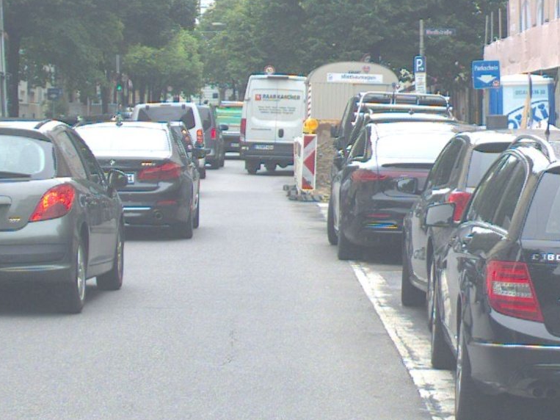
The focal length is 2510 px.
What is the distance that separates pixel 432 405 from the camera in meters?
13.7

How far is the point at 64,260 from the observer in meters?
18.4

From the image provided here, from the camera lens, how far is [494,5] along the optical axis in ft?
243

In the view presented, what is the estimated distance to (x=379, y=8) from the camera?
233ft

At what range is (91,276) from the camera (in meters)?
18.5

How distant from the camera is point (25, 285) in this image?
61.9 ft

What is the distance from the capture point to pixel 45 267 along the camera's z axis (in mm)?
18355

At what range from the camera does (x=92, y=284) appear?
61.1 feet

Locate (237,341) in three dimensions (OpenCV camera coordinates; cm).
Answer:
(-29, 88, 1694)

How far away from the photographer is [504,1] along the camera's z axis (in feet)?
240

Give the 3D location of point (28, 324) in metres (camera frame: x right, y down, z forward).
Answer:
(-1.78, 0.81, 17.97)
